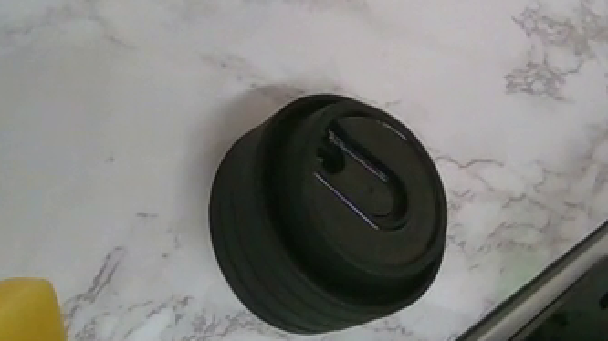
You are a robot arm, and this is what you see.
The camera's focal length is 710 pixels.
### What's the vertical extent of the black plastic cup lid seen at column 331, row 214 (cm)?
5.2

